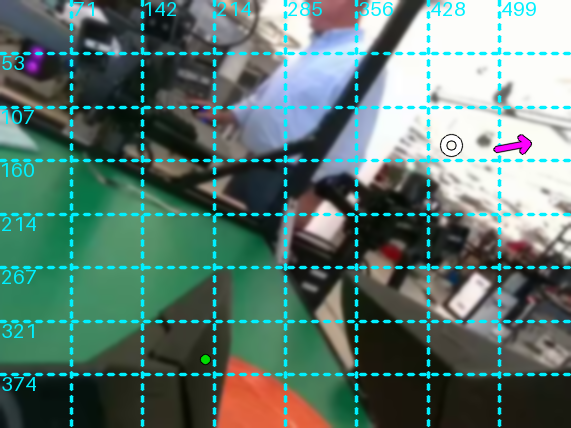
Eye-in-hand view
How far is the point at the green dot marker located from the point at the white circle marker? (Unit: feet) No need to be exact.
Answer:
about 15 feet
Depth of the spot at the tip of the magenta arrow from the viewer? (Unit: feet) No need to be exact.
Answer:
about 12 feet
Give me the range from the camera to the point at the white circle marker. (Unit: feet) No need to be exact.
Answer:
about 14 feet
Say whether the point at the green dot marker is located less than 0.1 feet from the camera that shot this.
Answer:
no
